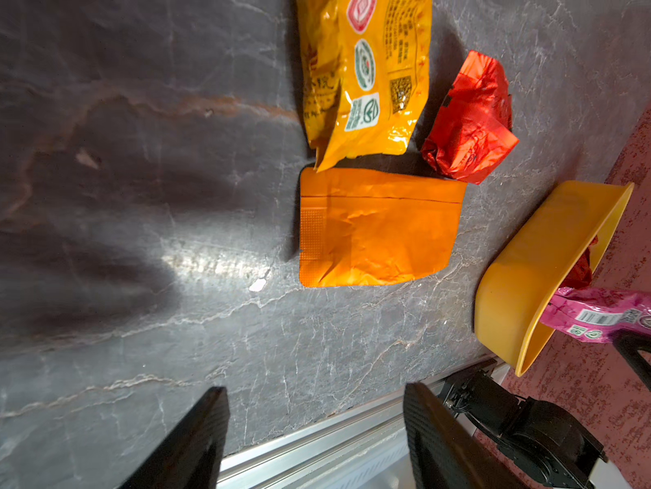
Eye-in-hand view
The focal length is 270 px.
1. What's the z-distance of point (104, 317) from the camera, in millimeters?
98 millimeters.
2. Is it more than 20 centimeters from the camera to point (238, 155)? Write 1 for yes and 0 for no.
0
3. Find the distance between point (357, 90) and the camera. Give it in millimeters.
97 millimeters.
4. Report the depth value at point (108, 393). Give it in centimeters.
10.9 centimeters.
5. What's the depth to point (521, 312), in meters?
0.289 meters.
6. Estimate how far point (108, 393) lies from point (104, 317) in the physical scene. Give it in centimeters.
3.5 centimeters.
